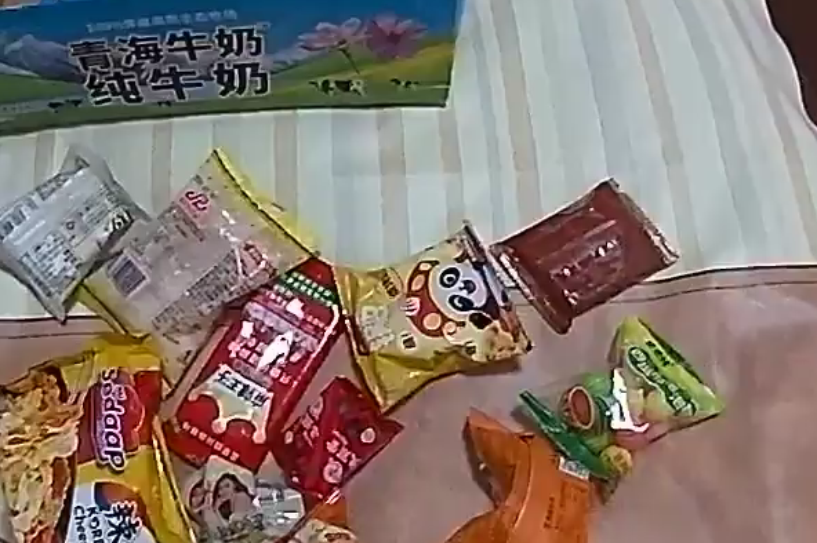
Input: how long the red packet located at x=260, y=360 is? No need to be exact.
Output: 0.13 m
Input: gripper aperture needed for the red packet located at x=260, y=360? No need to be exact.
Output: 0.06 m
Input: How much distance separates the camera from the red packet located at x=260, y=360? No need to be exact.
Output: 0.46 m
